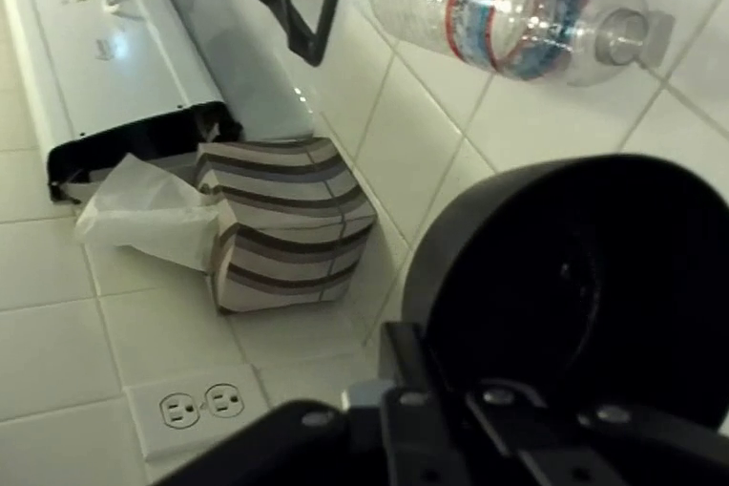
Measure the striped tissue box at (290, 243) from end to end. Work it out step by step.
True span ≈ 14.8 cm
Endpoints: (278, 143), (298, 303)
Apparent span = √((298 - 278)² + (303 - 143)²) = 161 px
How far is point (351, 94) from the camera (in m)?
0.630
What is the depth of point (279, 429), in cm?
11.7
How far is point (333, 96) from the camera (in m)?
0.660
